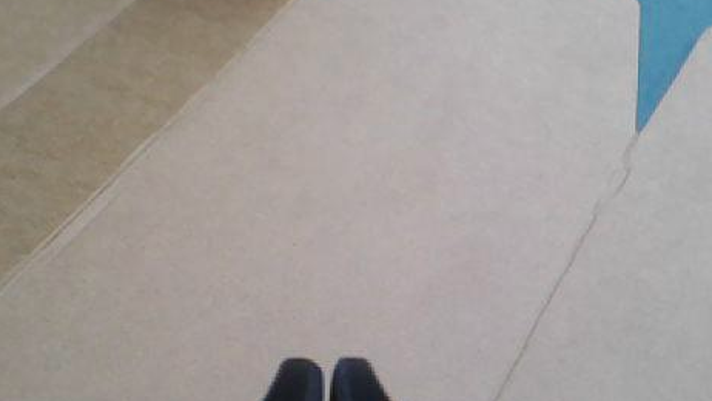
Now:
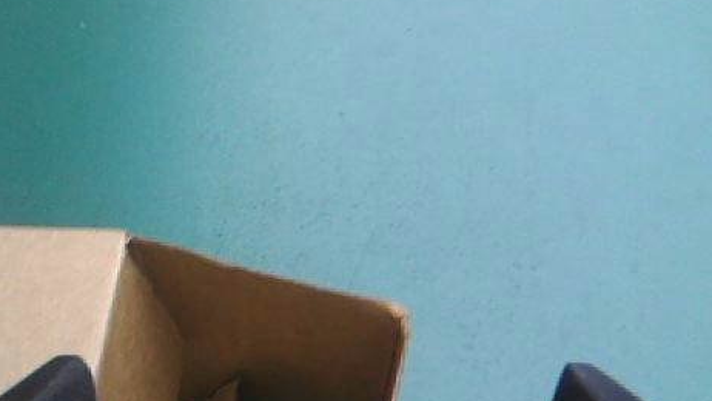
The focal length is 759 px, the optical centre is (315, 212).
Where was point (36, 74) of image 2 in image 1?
out of view
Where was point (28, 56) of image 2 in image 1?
out of view
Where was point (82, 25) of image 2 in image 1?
out of view
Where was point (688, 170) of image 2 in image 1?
out of view
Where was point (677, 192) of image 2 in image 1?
out of view
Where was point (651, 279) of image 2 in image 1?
out of view
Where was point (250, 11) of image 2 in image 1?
out of view
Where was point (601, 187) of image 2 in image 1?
out of view
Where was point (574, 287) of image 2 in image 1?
out of view
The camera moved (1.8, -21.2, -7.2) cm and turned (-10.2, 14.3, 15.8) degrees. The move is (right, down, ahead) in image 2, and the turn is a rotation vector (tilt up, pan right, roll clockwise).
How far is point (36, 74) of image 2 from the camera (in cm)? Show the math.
Same point in image 1: out of view, so can't triangulate
Depth by eye ≈ 52.3 cm
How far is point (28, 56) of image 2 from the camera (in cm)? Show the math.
Same point in image 1: out of view, so can't triangulate
Depth by eye ≈ 52.9 cm
